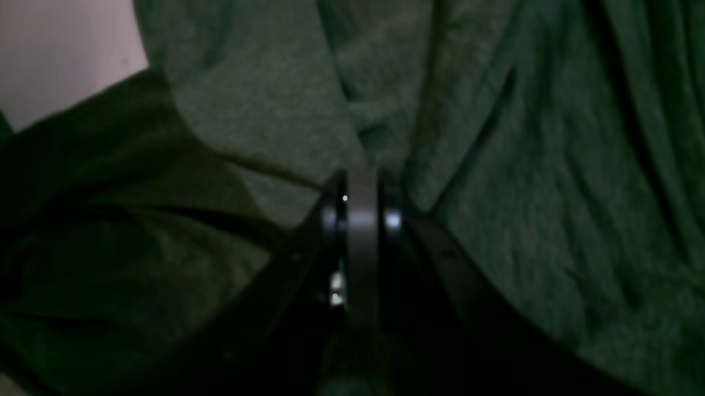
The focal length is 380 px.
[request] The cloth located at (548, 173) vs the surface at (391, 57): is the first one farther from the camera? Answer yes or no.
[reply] No.
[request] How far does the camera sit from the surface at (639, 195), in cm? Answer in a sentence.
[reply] The z-distance from the camera to the surface at (639, 195) is 11.1 centimetres.
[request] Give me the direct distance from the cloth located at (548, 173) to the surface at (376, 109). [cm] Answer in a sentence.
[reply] From the cloth located at (548, 173) to the surface at (376, 109) it is 6.4 centimetres.
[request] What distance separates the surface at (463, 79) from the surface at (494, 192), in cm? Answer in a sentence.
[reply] As the crow flies, the surface at (463, 79) to the surface at (494, 192) is 4.0 centimetres.
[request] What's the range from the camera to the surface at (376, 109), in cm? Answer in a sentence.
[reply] Looking through the camera, the surface at (376, 109) is about 14.2 centimetres away.
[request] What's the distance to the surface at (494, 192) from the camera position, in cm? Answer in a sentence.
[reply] The distance between the lens and the surface at (494, 192) is 12.0 centimetres.
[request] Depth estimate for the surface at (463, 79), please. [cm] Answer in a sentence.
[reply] Looking through the camera, the surface at (463, 79) is about 12.7 centimetres away.
